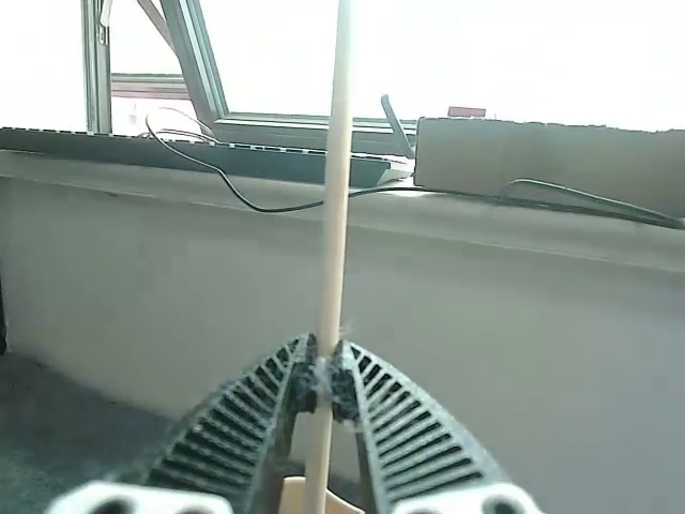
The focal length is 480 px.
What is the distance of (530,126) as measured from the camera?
1.019 ft

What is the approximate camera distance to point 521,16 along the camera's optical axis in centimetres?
64.0

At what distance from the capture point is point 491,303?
0.368 metres

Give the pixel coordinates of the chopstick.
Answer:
(339, 171)

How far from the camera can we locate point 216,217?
1.524ft

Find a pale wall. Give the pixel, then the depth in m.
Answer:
(514, 320), 0.364 m

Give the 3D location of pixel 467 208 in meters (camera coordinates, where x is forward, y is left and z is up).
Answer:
(0.338, -0.078, 0.035)

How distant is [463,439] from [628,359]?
0.302 meters

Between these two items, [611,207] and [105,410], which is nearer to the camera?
[611,207]

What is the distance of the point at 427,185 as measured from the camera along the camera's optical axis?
1.159ft

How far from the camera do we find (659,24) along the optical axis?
580mm

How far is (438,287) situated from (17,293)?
1.808 feet

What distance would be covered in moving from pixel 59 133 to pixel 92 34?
0.882ft

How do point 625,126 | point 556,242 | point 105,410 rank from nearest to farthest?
point 625,126, point 556,242, point 105,410

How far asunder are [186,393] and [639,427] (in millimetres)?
427

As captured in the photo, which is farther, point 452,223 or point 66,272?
point 66,272

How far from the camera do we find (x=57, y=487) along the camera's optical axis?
0.419 m

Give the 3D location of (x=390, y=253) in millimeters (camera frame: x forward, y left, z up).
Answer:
(395, -28, 4)

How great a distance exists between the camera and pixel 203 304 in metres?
0.495
